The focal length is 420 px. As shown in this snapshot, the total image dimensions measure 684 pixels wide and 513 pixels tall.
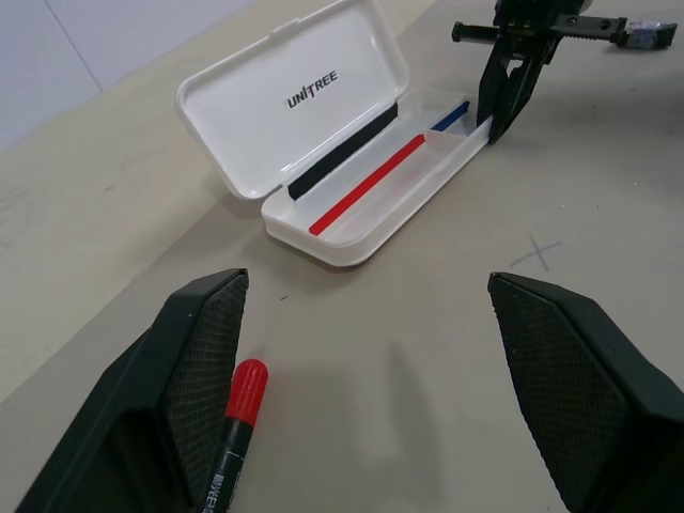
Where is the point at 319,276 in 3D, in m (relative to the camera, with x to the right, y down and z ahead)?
(-0.013, 0.011, 0.252)

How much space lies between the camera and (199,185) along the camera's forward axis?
14.62 inches

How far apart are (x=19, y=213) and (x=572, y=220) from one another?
496 millimetres

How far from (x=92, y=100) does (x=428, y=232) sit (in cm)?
61.7

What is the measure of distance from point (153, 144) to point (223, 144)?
0.24 m

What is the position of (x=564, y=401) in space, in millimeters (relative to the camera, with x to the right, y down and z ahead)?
(38, 25, 72)

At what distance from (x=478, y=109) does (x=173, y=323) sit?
0.996ft

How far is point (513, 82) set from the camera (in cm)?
29.3

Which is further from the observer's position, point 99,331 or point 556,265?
point 99,331

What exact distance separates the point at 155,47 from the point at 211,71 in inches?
18.95

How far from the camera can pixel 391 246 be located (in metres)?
0.26

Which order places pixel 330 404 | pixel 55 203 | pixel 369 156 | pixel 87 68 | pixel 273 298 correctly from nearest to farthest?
pixel 330 404 → pixel 273 298 → pixel 369 156 → pixel 55 203 → pixel 87 68

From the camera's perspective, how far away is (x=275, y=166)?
29.5 cm

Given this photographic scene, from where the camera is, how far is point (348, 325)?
0.22m

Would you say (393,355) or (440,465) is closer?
(440,465)

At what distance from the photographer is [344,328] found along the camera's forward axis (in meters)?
0.22

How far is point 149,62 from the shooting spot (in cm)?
66.1

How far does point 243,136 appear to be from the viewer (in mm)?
283

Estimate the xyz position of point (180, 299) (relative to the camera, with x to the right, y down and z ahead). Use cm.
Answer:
(-3.0, 0.8, 7.8)

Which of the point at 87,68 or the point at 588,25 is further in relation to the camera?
the point at 87,68

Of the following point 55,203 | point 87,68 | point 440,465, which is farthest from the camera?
point 87,68

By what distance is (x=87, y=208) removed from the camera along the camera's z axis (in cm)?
39.8

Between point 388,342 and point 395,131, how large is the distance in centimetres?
19.9
